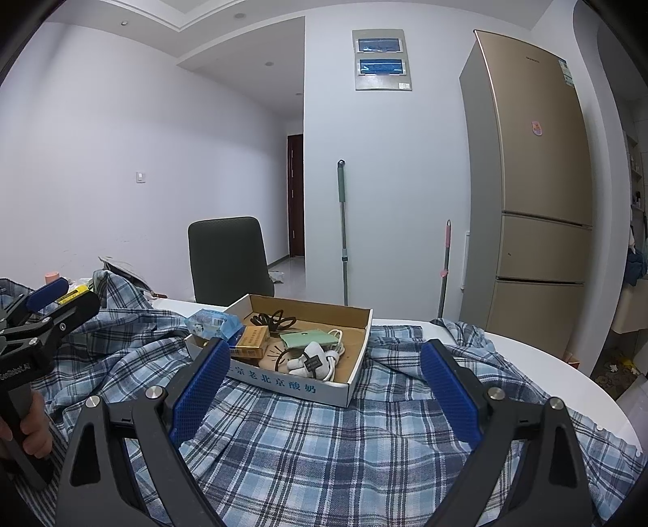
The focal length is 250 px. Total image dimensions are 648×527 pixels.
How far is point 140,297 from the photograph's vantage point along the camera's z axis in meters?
0.36

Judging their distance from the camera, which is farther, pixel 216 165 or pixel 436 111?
pixel 216 165

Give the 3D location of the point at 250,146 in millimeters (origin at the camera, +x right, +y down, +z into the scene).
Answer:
(-953, -1642, 2906)

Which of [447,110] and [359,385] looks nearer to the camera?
[359,385]

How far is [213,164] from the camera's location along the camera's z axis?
7.489 ft

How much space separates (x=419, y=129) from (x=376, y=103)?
286 mm

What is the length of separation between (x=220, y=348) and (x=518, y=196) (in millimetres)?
999

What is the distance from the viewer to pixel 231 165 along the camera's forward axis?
8.485 ft

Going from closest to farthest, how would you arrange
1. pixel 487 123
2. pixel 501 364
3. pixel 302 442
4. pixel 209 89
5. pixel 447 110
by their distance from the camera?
1. pixel 302 442
2. pixel 501 364
3. pixel 487 123
4. pixel 447 110
5. pixel 209 89

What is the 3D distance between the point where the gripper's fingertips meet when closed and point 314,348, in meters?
0.17

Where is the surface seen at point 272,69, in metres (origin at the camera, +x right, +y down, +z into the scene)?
(-0.533, -2.135, 1.963)

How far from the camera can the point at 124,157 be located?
124.1 cm

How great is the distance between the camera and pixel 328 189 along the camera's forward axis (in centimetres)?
136.1

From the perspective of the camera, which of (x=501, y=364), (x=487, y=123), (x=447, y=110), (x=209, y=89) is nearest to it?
(x=501, y=364)

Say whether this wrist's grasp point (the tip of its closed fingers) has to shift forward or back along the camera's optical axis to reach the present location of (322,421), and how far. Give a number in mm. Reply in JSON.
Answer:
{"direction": "forward", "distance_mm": 104}

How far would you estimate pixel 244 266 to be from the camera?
1142 mm

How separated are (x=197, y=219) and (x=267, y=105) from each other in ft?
7.08

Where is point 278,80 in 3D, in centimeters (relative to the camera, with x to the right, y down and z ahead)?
(-52.1, -222.6, 225.5)

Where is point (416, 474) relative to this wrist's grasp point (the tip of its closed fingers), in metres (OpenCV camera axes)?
(0.082, 0.144, 0.025)

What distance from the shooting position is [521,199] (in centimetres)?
67.0

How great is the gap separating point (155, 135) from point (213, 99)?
3.065 feet

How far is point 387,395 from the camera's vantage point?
26.8 centimetres

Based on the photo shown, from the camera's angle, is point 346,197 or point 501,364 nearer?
point 501,364

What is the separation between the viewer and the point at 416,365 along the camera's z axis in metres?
0.29

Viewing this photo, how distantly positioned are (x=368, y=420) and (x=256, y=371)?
139 millimetres

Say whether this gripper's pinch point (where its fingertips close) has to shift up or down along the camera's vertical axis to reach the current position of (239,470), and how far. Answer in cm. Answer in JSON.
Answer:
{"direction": "down", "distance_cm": 14.4}

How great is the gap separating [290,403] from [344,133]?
1368mm
